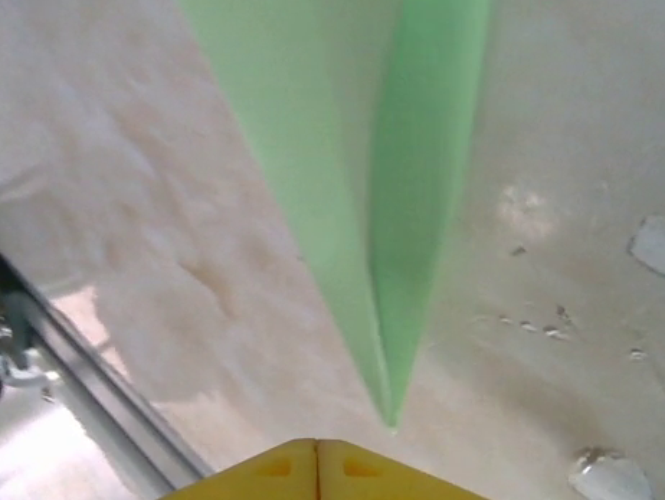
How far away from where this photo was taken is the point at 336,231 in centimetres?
11.8

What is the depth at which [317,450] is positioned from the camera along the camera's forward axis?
0.08 metres

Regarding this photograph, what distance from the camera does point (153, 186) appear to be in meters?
0.17

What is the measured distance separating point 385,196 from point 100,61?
0.11 meters

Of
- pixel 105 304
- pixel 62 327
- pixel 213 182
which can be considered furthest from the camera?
pixel 62 327

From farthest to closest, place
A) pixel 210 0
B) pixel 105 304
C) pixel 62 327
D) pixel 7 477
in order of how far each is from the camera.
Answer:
pixel 7 477 → pixel 62 327 → pixel 105 304 → pixel 210 0

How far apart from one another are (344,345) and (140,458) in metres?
0.18

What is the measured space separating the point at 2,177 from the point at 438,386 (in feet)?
0.81

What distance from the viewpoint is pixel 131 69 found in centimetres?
15.2

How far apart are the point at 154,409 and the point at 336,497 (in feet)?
0.57

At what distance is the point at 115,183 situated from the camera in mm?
181

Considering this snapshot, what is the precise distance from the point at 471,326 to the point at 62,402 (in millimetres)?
300

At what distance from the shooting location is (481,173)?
90 millimetres

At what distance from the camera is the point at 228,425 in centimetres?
18.3

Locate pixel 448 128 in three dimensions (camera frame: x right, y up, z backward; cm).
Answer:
(1.8, 1.9, -9.1)

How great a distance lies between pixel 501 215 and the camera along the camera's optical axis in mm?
90

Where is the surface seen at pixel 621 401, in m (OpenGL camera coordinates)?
(0.044, -0.023, -0.087)

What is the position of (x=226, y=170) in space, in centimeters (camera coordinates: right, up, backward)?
(-2.6, 1.9, -13.7)

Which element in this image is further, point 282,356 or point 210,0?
point 282,356

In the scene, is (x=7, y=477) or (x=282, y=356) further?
(x=7, y=477)

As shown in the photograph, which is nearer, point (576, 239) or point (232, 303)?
point (576, 239)

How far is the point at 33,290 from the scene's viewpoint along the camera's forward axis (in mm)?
295

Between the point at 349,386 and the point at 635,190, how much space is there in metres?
0.08
